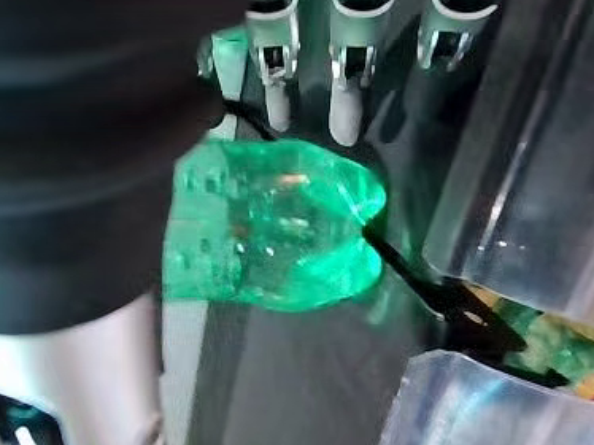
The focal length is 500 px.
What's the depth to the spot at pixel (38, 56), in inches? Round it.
Approximately 2 inches.

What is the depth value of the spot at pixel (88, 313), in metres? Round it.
Approximately 0.06 metres.

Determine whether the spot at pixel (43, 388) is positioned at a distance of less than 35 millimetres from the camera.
No.

